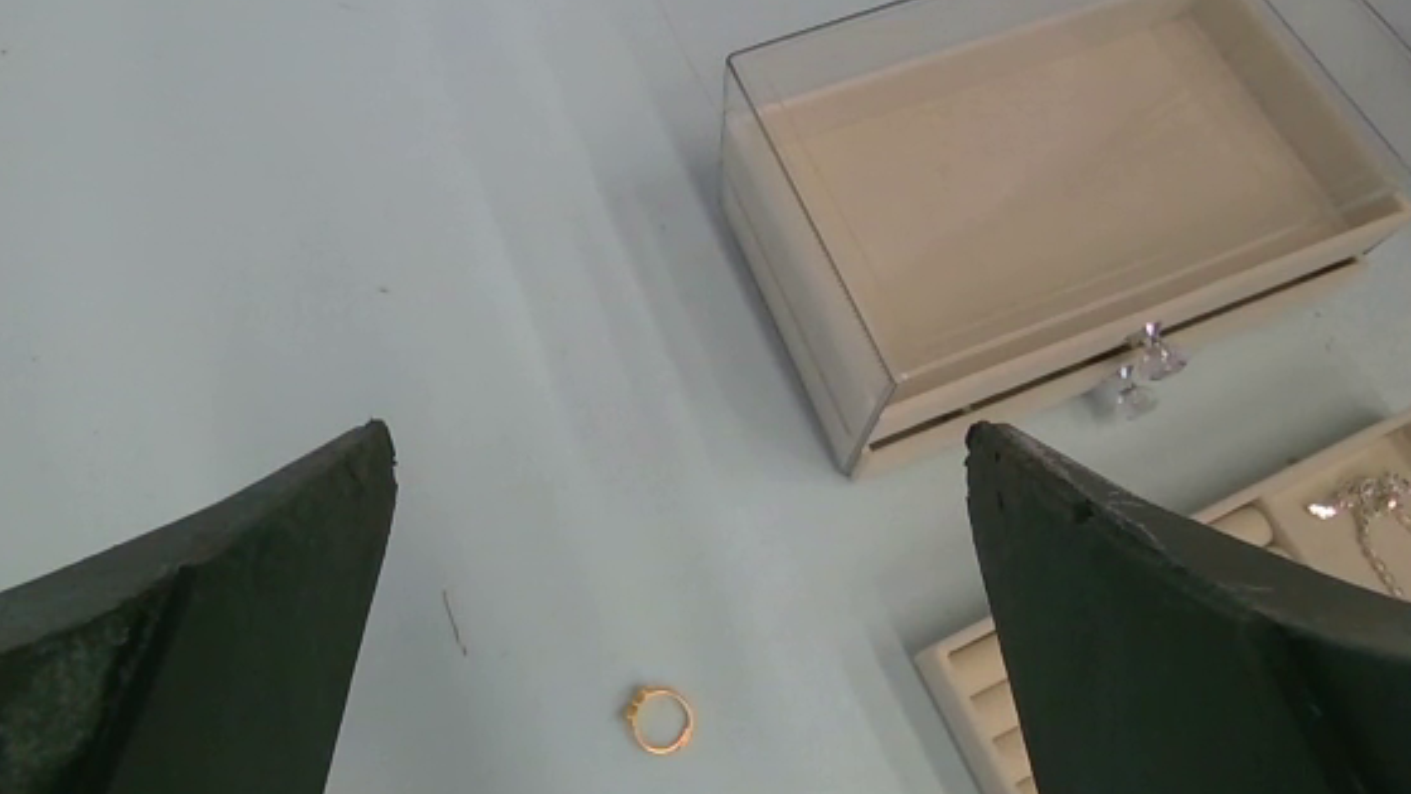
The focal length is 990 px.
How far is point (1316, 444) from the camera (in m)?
0.398
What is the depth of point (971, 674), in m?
0.347
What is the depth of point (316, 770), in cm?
11.8
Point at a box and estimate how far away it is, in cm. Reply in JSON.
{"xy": [1162, 122], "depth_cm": 41.1}
